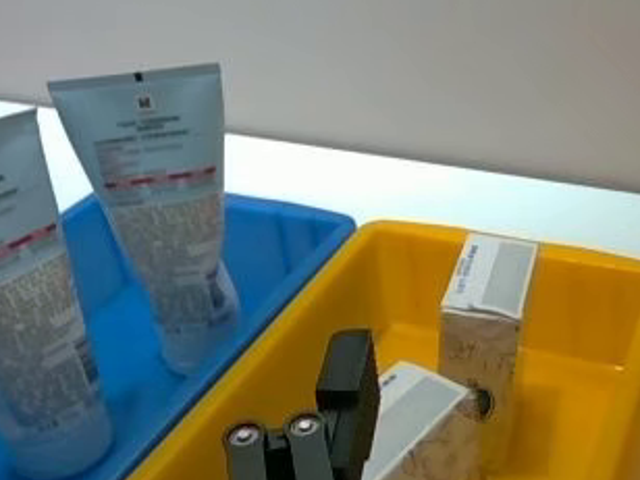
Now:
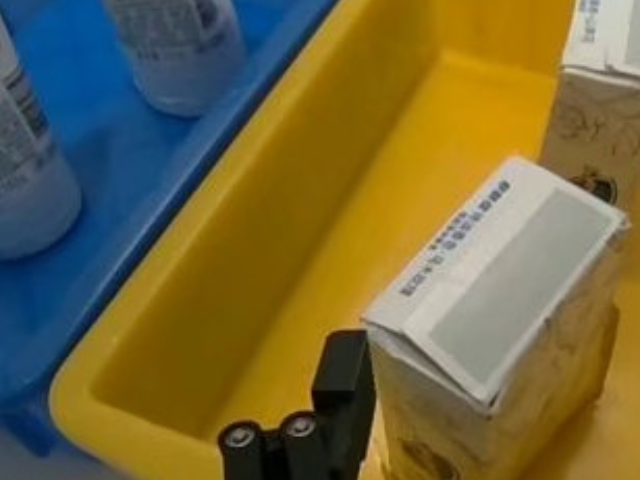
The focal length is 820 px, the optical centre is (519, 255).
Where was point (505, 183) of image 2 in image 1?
[394, 375]
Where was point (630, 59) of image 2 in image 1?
[485, 300]
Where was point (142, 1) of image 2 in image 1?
[173, 290]
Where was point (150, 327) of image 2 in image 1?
out of view
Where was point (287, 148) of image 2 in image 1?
[264, 380]
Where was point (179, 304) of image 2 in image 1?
out of view
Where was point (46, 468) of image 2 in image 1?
out of view
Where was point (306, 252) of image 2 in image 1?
hidden
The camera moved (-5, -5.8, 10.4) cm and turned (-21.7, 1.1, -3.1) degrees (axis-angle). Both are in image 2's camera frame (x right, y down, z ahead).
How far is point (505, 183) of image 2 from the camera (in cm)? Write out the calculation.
Same point in image 1: (394, 375)
Lens distortion: small
Without the rotation = (394, 375) rotated by (21.7, -1.1, 3.1) degrees = (377, 52)
Parallax in y = 52 - 183 = -131 px
Pixels from centre = 52 - 255 = -203 px
Depth = (focal length * move down - pixels from centre * move ahead) / parallax = (820 * (-5.8) - (-203) * 10.4) / (-131) = (-4756 - (-2111.2)) / (-131) = -2644.8 / (-131) = 20.2 cm
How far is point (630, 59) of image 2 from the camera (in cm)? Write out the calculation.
Same point in image 1: (485, 300)
Lens distortion: small
Without the rotation = (485, 300) rotated by (21.7, -1.1, 3.1) degrees = (473, -23)
Parallax in x = 473 - 630 = -157 px
Pixels from centre = 473 - 519 = -46 px
Depth = (focal length * move right - pixels from centre * move ahead) / parallax = (820 * (-5) - (-46) * 10.4) / (-157) = (-4100 - (-478.4)) / (-157) = -3621.6 / (-157) = 23.1 cm
